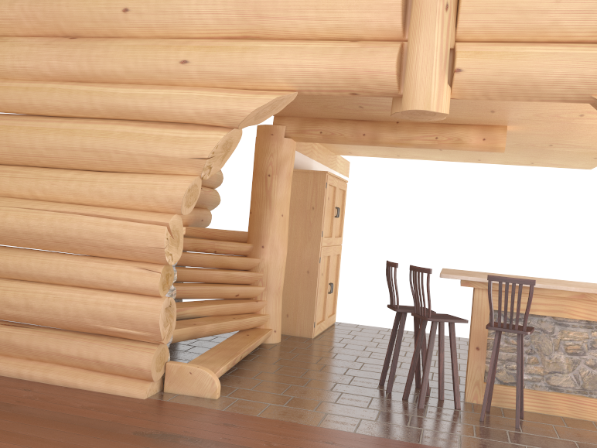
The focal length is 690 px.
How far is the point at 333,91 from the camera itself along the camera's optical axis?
18.9ft

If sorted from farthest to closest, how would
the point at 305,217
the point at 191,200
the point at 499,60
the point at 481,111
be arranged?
1. the point at 305,217
2. the point at 481,111
3. the point at 191,200
4. the point at 499,60

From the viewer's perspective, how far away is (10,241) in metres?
6.29

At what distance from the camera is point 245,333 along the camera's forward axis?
28.3 feet

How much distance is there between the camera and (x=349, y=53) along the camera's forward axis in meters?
5.60

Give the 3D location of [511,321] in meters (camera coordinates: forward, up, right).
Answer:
(6.23, -0.87, 1.90)

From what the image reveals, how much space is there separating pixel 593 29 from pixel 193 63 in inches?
125

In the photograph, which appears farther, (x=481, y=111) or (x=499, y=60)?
(x=481, y=111)

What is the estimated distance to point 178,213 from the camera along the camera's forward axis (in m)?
6.08

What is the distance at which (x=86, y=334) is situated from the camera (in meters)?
6.23

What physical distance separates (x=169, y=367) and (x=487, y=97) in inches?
141

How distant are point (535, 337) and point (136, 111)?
4400 millimetres

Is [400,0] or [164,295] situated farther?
[164,295]

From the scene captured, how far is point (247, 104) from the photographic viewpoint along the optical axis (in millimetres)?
5784

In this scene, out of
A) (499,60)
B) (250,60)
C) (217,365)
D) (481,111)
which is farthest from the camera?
(481,111)

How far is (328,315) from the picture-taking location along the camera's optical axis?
11.1m

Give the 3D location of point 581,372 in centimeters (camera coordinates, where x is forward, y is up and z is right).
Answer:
(678, -143, 272)

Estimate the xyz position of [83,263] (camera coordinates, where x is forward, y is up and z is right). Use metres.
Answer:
(6.13, -0.36, -1.95)

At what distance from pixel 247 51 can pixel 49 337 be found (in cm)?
316

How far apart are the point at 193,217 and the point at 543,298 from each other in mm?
4881

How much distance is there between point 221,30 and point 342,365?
4.20 meters

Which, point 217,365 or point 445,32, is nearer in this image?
point 445,32

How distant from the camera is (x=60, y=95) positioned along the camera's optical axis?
20.4 ft
